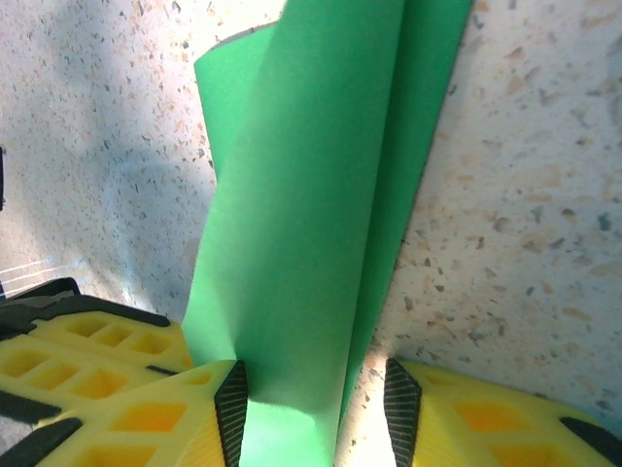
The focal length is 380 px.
> distance from camera to the paper at (311, 195)?
A) 4.1 cm
B) 1.3 cm
C) 7.3 cm
D) 2.3 cm
C
> How much greater is the camera distance to the spot at (206, 42) than to the spot at (272, 197)?
A) 3.1 cm
B) 1.8 cm
A
> distance from camera to the spot at (362, 97)?
A) 12.8 cm
B) 9.1 cm
C) 4.6 cm
D) 6.4 cm
D
> Distance from camera to the spot at (199, 330): does it exceed 20 cm?
A) Yes
B) No
B
> what depth is the spot at (278, 106) at
A) 14.7 cm
B) 3.2 cm
C) 6.8 cm
C
> please estimate depth for the spot at (159, 426)
A) 7.1 cm
B) 12.7 cm
C) 4.0 cm
A
> how far between the paper at (311, 195) and the spot at (278, 106)
[centimeters]
1.7 cm
